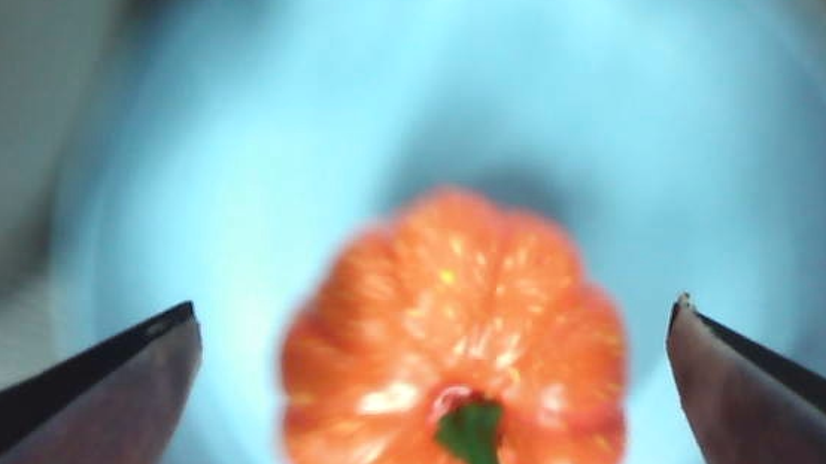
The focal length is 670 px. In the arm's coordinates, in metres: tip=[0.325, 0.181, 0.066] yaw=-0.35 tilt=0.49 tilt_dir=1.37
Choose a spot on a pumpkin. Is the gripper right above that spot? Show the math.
Pumpkin: at (454, 366)
Where the gripper would land: (436, 320)
Gap right in the image ≈ 0.003 m
Gap up in the image ≈ -0.009 m
Image right, in the arm's axes = (cos(yaw), sin(yaw)) = (cos(-0.35), sin(-0.35)) = (0.939, -0.343)
Image up, in the arm's axes = (-sin(yaw), cos(yaw)) = (0.343, 0.939)
Move = gap right * image right + gap up * image up = 0.003 * (0.939, -0.343) + (-0.009) * (0.343, 0.939) = (0.000, -0.009) m
Goal = tip + move = (0.325, 0.181) + (0.000, -0.009) = (0.325, 0.172) m
Distance to move = sqrt(0.000^2 + (-0.009)^2) = 0.009 m
Lined up (within 0.02 m)? 0.009 < 0.02, so yes
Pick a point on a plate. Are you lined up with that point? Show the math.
Plate: at (544, 102)
Where the gripper would land: (436, 320)
Gap right in the image ≈ 0.026 m
Gap up in the image ≈ 0.056 m
Image right, in the arm's axes = (cos(yaw), sin(yaw)) = (cos(-0.35), sin(-0.35)) = (0.939, -0.343)
Image up, in the arm's axes = (-sin(yaw), cos(yaw)) = (0.343, 0.939)
Move = gap right * image right + gap up * image up = 0.026 * (0.939, -0.343) + 0.056 * (0.343, 0.939) = (0.044, 0.044) m
Goal = tip + move = (0.325, 0.181) + (0.044, 0.044) = (0.369, 0.225) m
Distance to move = sqrt(0.044^2 + 0.044^2) = 0.062 m
Lined up (within 0.02 m)? 0.062 >= 0.02, so no
